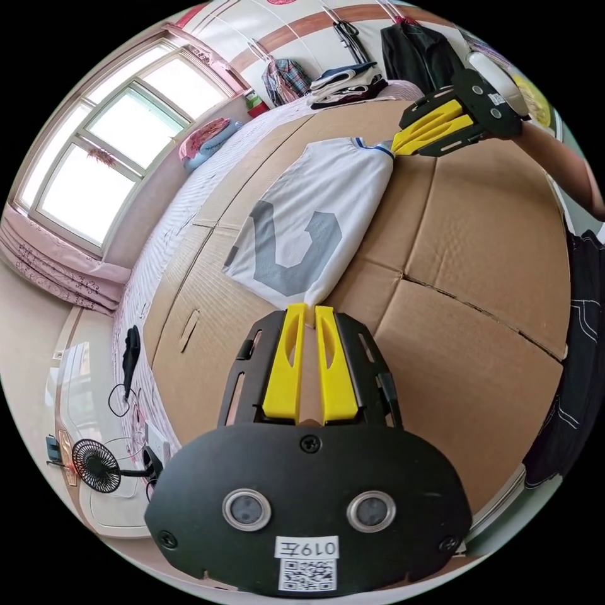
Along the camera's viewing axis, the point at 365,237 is 21.0 centimetres out.
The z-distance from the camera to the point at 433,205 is 17.7 centimetres.
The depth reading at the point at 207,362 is 29.2 centimetres.
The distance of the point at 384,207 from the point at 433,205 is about 6.9 centimetres.
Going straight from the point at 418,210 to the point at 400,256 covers 8.0 centimetres.
